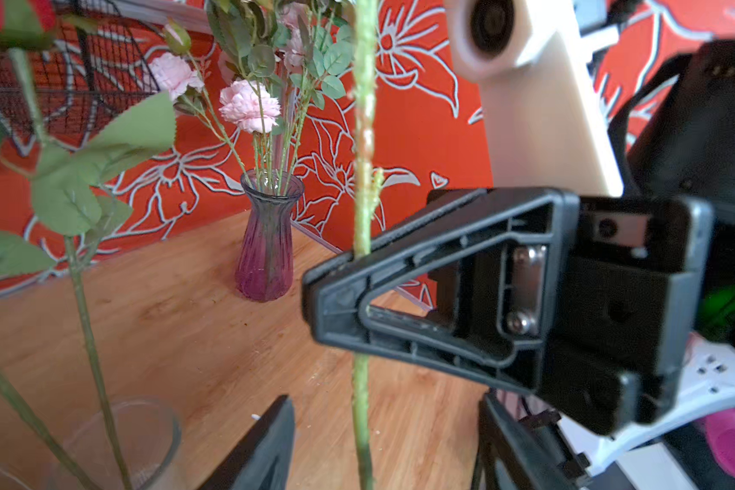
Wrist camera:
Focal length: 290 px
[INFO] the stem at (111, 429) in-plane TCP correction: Left 18cm / down 10cm.
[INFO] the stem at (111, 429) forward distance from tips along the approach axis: 6cm.
